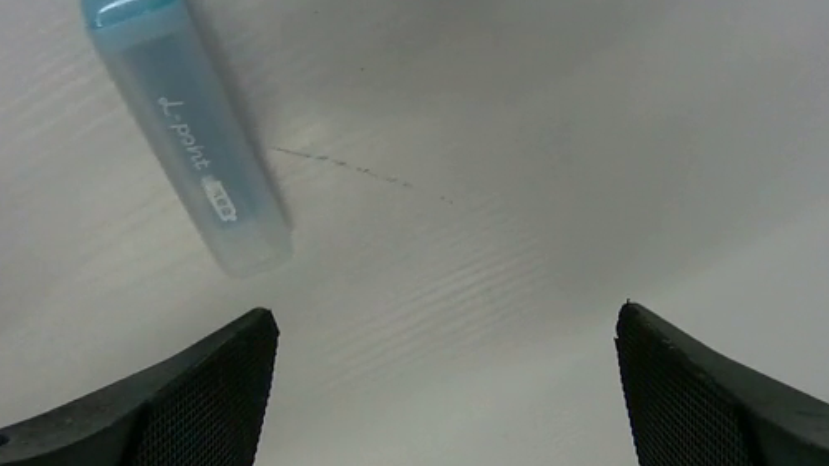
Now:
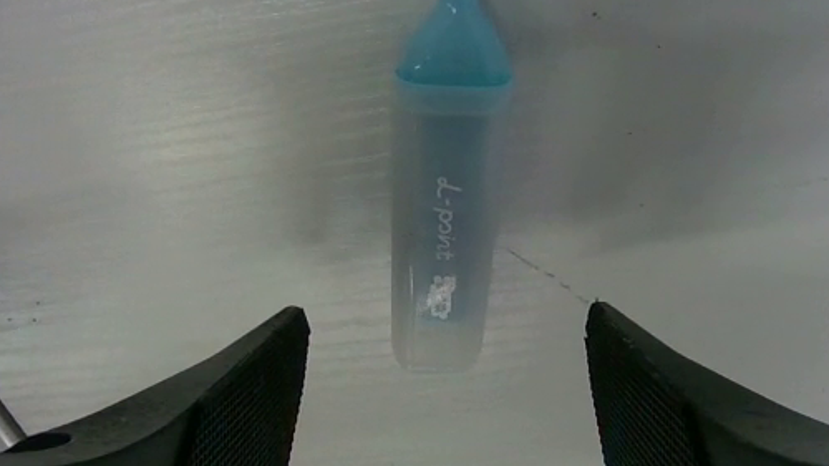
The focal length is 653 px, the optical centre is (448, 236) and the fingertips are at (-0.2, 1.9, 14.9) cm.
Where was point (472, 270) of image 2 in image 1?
[236, 170]
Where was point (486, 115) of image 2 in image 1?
[171, 32]
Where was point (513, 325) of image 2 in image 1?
[318, 212]
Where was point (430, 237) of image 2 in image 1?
[181, 153]
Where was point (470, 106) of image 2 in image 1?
[154, 30]
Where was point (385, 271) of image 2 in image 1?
[176, 200]
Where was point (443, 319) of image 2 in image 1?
[235, 221]
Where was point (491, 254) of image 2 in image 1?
[261, 156]
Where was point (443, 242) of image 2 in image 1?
[195, 153]
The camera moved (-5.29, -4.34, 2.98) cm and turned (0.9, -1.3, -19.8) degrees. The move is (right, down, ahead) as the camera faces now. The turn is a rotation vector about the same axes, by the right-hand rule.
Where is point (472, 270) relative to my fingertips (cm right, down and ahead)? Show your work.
Match in image 1: (236, 170)
Lens distortion: small
Without the rotation = (236, 170) rotated by (-0.9, 1.3, 19.8) degrees = (285, 116)
Shift in x = 285 - 472 = -187 px
Pixels from centre = 285 - 448 = -163 px
Depth = (focal length × move right - pixels from centre × move ahead) / shift = (653 × (-5.29) - (-163) × 2.98) / (-187) = (-3454.37 - (-485.74)) / (-187) = -2968.63 / (-187) = 15.9 cm
Right of the camera = (x - centre x) × depth / focal length = (472 - 448) × 15.9 / 653 = 0.6 cm
Down from the camera = (y - centre y) × depth / focal length = (270 - 236) × 15.9 / 653 = 0.8 cm
From the fingertips = (right, down, depth) - fingertips = (0.6, 0.8, 15.9) - (-0.2, 1.9, 14.9) = (0.8, -1.1, 1.0) cm
Would the fingertips close on that exact spot? maybe
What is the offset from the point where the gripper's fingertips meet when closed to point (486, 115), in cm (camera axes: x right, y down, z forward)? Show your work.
Match in image 1: (171, 32)
Lens distortion: small
Without the rotation = (171, 32) rotated by (-0.9, 1.3, 19.8) degrees = (272, -33)
Shift in x = 272 - 486 = -214 px
Pixels from centre = 272 - 448 = -176 px
Depth = (focal length × move right - pixels from centre × move ahead) / shift = (653 × (-5.29) - (-176) × 2.98) / (-214) = (-3454.37 - (-524.48)) / (-214) = -2929.89 / (-214) = 13.7 cm
Right of the camera = (x - centre x) × depth / focal length = (486 - 448) × 13.7 / 653 = 0.8 cm
Down from the camera = (y - centre y) × depth / focal length = (115 - 236) × 13.7 / 653 = -2.5 cm
From the fingertips = (right, down, depth) - fingertips = (0.8, -2.5, 13.7) - (-0.2, 1.9, 14.9) = (1.0, -4.4, -1.2) cm
Would the fingertips close on that exact spot? no
